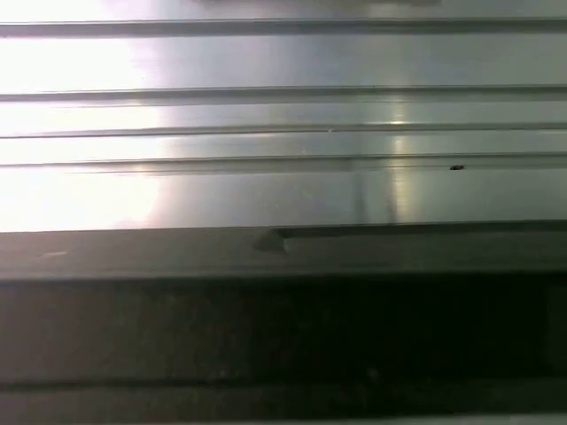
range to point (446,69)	20 centimeters
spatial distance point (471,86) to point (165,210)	20 centimeters
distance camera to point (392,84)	20 centimeters
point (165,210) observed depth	22 centimeters
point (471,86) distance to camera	20 centimeters
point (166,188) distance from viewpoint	22 centimeters
